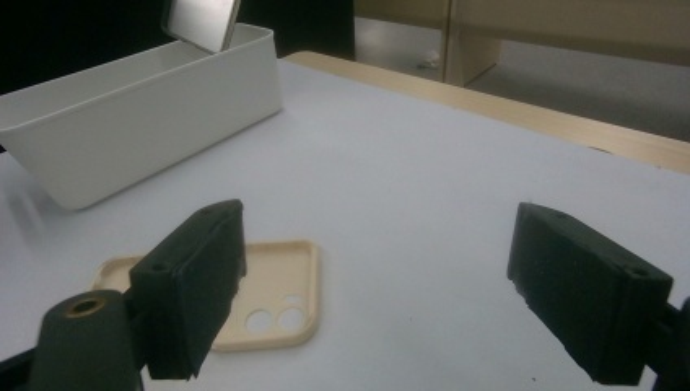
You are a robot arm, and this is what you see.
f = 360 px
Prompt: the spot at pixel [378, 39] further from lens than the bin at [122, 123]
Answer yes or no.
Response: yes

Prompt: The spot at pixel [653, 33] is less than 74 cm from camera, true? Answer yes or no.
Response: no

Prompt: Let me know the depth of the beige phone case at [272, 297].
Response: roughly 24.2 cm

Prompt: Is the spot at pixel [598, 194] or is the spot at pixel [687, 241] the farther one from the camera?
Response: the spot at pixel [598, 194]

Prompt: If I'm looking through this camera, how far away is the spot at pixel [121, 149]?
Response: roughly 33.3 cm

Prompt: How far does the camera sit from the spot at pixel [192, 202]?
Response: roughly 33.0 cm

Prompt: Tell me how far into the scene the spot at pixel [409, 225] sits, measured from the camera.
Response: roughly 28.2 cm

